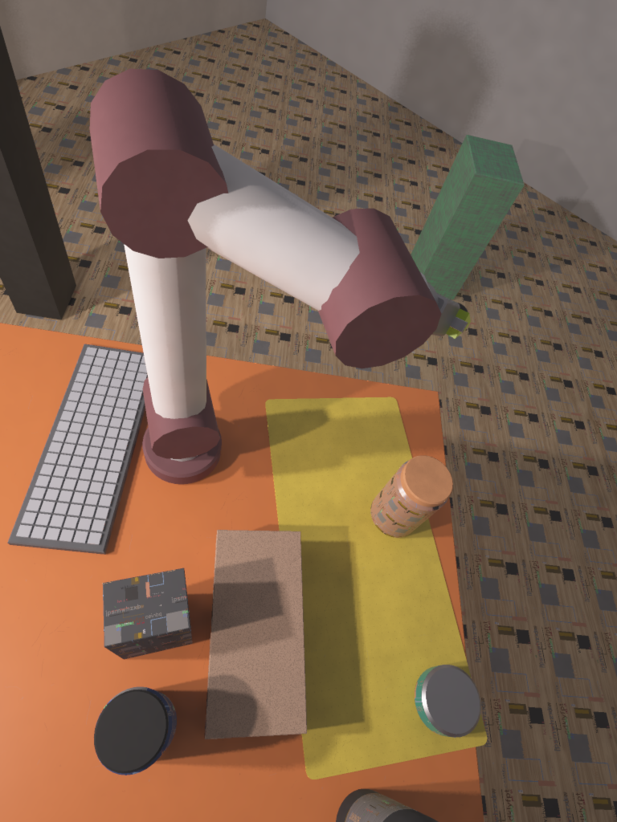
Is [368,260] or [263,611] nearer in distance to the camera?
[368,260]

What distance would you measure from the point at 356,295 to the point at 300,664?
47.5 cm

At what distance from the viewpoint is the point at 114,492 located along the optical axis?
73.6cm

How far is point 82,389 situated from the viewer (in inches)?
32.01

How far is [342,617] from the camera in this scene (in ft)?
2.350

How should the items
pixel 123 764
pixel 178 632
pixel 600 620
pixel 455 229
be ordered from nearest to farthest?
pixel 123 764, pixel 178 632, pixel 600 620, pixel 455 229

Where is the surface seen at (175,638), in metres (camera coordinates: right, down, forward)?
(-0.158, 0.271, 0.578)

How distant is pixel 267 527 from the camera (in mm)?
766

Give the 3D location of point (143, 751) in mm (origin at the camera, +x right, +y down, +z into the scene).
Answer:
(-162, 335, 477)

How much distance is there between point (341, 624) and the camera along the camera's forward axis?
28.00 inches

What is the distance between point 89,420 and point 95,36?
273.5cm

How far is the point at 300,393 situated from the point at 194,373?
35.5 centimetres

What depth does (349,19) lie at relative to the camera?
114.26 inches

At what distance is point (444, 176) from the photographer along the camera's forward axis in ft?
8.741

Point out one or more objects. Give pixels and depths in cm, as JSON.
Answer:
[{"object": "jar", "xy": [134, 730], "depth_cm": 48.5}]

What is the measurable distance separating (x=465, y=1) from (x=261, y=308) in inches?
79.81

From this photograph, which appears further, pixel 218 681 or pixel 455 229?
pixel 455 229

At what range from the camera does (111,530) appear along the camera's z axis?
713 millimetres
